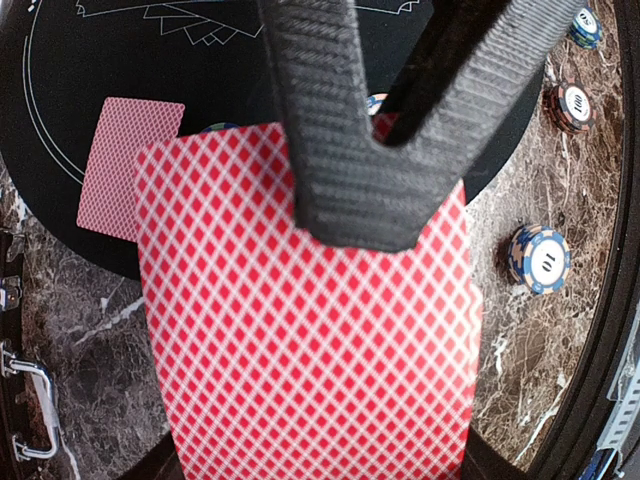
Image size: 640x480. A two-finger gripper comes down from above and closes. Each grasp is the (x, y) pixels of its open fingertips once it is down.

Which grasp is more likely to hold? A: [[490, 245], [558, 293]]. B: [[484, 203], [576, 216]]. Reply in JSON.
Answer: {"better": "A", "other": "slips"}

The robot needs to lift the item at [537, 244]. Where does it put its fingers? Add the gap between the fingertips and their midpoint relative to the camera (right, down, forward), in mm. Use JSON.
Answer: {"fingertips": [[523, 304], [539, 209]], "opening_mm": 64, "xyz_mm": [146, 10, 194]}

